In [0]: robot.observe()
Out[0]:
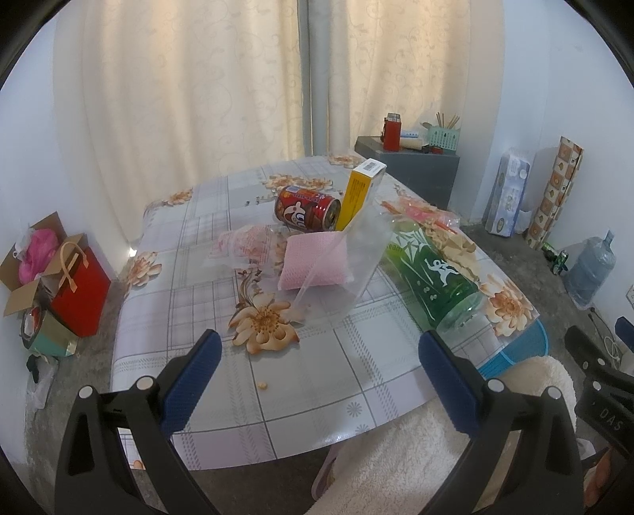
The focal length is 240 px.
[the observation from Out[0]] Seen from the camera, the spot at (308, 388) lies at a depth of 208 mm.
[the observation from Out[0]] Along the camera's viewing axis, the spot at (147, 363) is 211 mm out.
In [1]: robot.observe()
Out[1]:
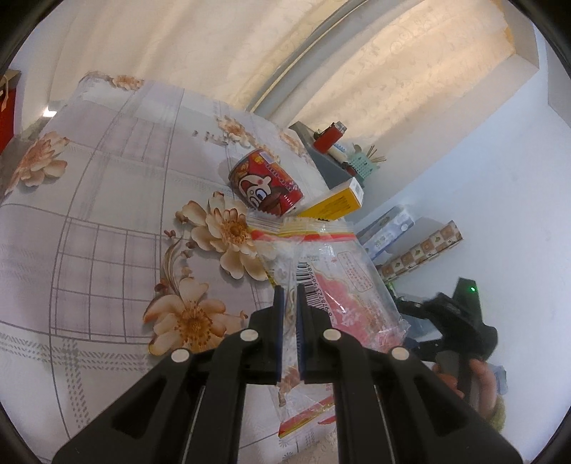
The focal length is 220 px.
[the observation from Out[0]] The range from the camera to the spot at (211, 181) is 577 mm.
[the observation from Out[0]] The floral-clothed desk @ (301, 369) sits 223 mm from the camera.
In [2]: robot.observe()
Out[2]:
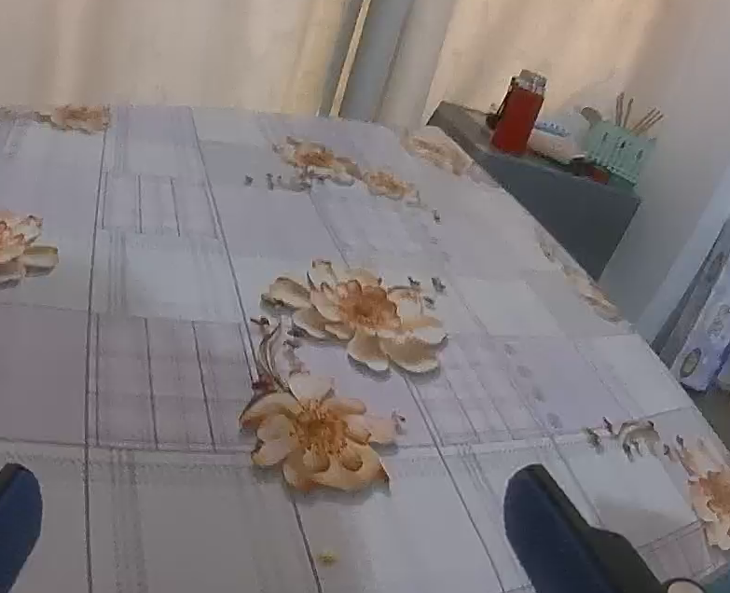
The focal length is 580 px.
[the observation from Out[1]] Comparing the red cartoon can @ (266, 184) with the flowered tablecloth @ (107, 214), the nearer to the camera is the flowered tablecloth.
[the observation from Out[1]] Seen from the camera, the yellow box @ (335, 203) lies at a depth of 265 mm.
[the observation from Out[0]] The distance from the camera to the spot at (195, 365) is 79 mm.
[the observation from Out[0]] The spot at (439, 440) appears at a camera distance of 159 mm.
